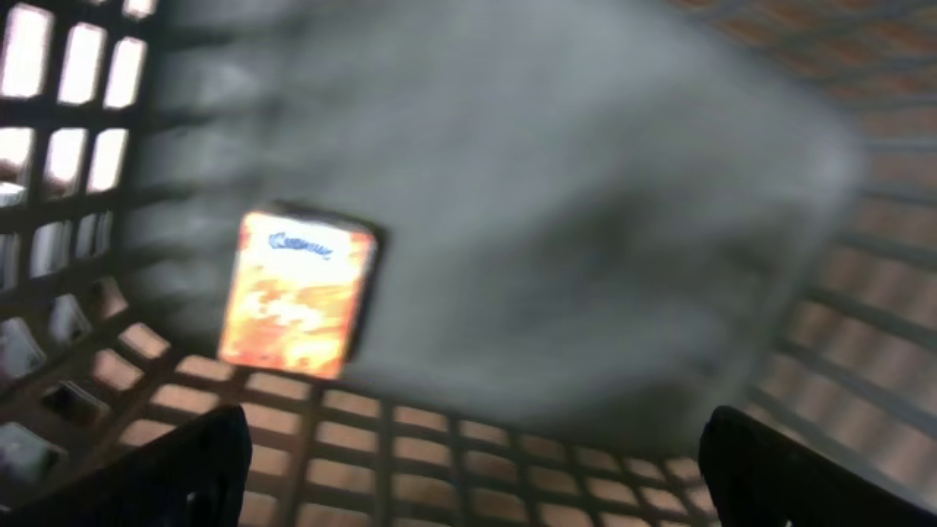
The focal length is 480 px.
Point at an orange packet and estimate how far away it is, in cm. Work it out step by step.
Position in the image: (308, 251)
Edge pixels: (233, 280), (361, 303)
Size in the image = sqrt((361 - 233)**2 + (303 - 280)**2) = 130 px
True size ~ 5.6 cm
Distance from the camera = focal length * true size / size in the image = 480 * 5.6 / 130 = 20.7 cm
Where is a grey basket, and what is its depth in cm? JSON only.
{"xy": [378, 458], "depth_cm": 21.0}
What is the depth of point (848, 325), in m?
0.255
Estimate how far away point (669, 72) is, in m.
0.240
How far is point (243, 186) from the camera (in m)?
0.222
